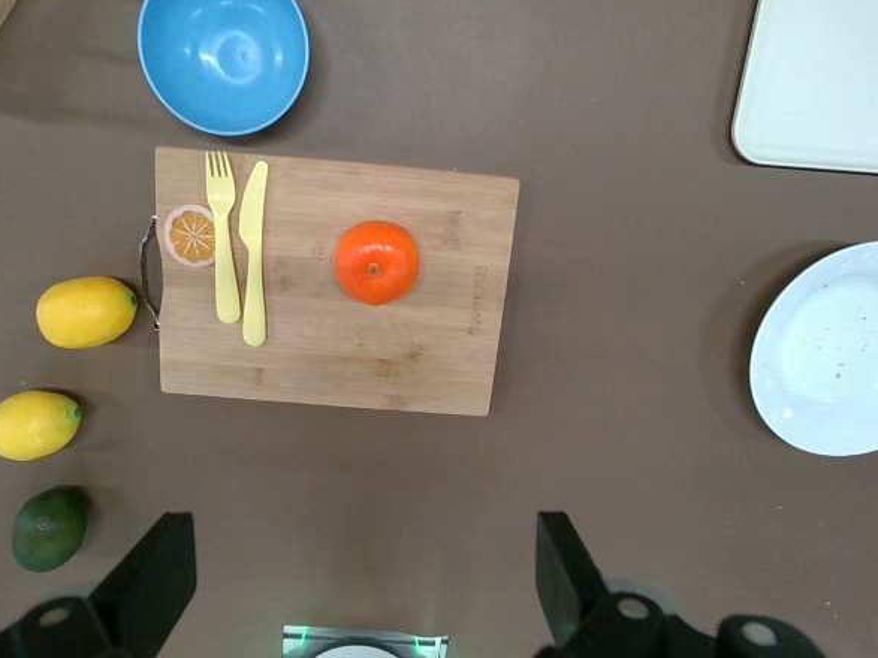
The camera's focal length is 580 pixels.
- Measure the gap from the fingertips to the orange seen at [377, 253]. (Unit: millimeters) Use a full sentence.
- The distance separating the orange seen at [377, 253] from the fingertips is 337mm.
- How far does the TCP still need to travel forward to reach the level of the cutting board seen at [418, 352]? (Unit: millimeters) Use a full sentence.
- The forward offset of the cutting board seen at [418, 352] from the gripper's fingertips along the gripper's pointing direction is 406mm.
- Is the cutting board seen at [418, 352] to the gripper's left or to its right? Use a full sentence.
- Horizontally, the cutting board seen at [418, 352] is offset from the gripper to the right.
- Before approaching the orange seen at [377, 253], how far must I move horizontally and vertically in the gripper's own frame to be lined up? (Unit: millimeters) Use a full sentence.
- Aligning the claw with the orange seen at [377, 253] in the gripper frame takes 12mm to the left and 77mm up.
